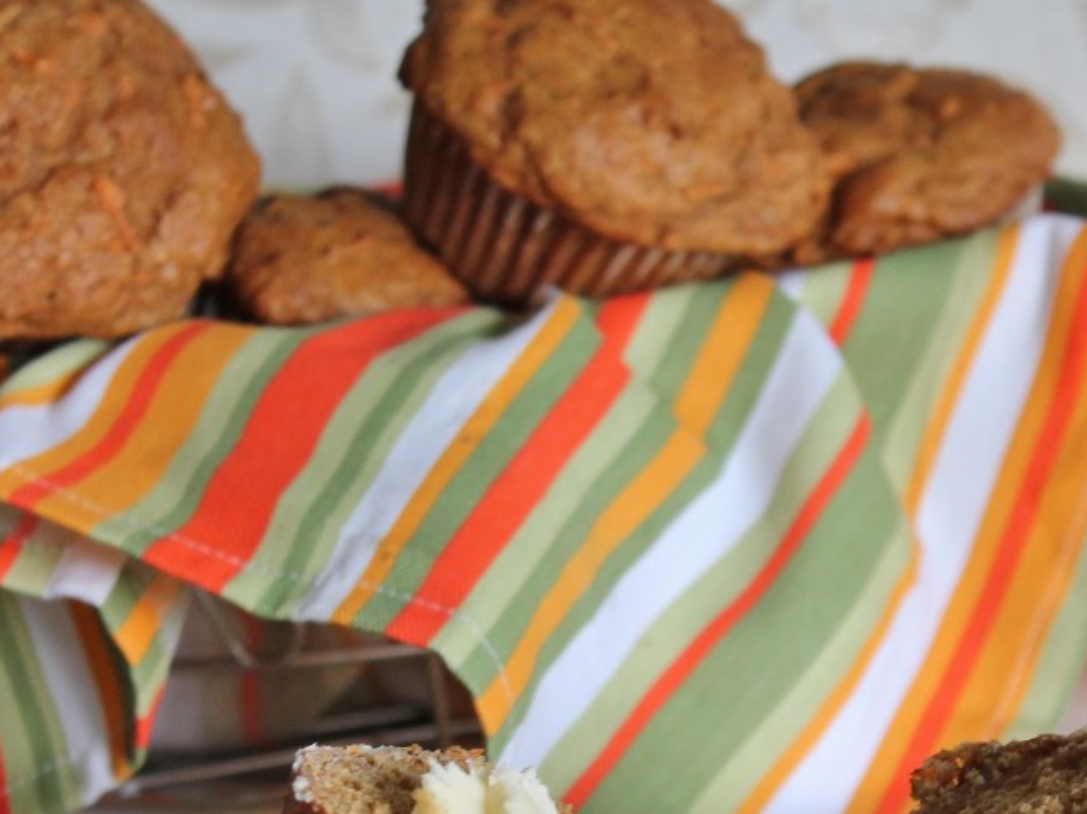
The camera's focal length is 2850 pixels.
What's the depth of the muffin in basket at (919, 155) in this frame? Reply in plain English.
The depth of the muffin in basket at (919, 155) is 651 mm.
